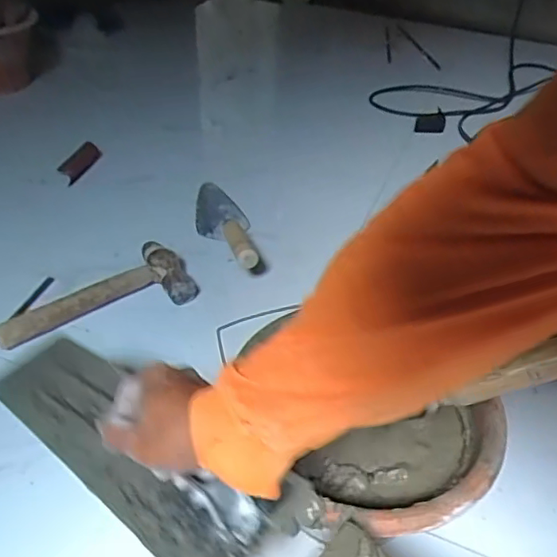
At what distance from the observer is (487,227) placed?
22.1 centimetres

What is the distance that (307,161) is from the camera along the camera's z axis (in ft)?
4.66

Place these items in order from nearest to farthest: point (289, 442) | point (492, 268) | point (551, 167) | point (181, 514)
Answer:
point (551, 167)
point (492, 268)
point (289, 442)
point (181, 514)

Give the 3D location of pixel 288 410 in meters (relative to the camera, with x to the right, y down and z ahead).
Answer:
(0.006, 0.073, 0.310)

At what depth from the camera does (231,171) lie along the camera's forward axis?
1325 millimetres

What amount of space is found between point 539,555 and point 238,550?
0.37m

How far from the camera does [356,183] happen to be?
4.682 feet

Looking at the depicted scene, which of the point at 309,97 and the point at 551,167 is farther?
the point at 309,97

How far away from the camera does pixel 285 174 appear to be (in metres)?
1.36

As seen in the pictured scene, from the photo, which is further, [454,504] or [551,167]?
[454,504]

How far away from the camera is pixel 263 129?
1.36 m

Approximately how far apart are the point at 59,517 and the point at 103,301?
1.063 ft

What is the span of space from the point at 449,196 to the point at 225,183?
1.13 metres

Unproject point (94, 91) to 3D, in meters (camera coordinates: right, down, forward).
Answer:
(-0.498, -0.507, 1.512)

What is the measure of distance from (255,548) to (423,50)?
5.758ft

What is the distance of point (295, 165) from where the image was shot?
138.3cm

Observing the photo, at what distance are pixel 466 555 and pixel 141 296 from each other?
1.827ft

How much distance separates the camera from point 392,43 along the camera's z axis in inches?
69.96

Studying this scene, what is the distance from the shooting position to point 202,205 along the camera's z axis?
103.8 centimetres

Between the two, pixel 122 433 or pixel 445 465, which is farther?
pixel 445 465

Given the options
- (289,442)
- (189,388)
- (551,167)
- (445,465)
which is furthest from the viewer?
(445,465)

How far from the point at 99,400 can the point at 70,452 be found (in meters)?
0.06

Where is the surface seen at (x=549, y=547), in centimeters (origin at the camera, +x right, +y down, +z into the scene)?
(28.8, 28.7, 59.5)
